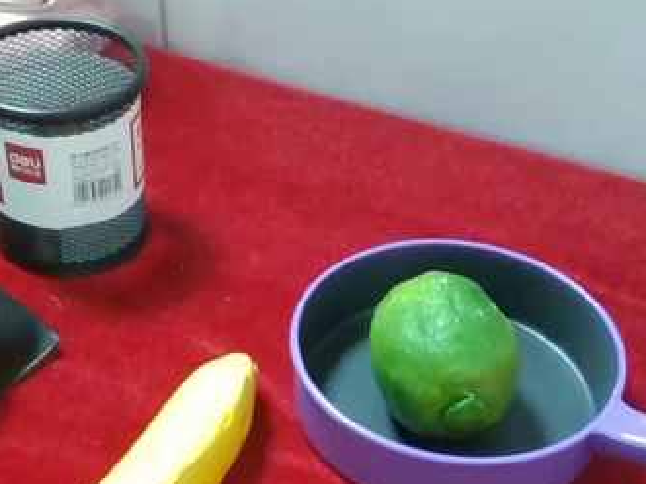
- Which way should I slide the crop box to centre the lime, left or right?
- Right.
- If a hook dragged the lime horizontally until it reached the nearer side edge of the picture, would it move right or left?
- Right.
